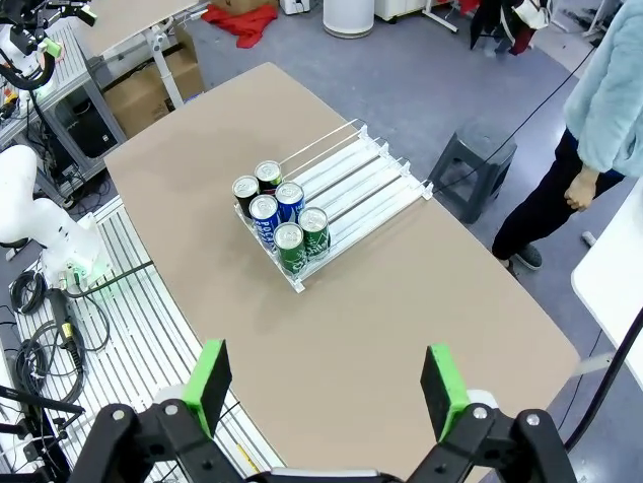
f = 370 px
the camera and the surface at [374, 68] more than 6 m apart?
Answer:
Nope.
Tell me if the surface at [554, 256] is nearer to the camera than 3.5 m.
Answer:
Yep.
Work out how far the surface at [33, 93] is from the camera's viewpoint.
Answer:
1.26 m.
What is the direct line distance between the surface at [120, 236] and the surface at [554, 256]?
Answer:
1.99 m.
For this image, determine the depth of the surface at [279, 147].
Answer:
0.89 m.
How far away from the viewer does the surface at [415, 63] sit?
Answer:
2.32 m.
